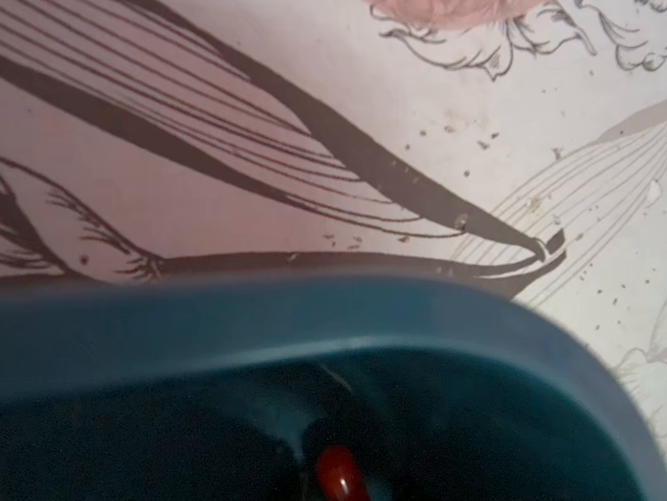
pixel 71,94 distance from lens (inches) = 3.0
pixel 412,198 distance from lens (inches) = 4.1
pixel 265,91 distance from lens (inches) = 3.5
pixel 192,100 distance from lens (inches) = 3.3
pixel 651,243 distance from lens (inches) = 5.6
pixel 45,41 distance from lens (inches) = 3.0
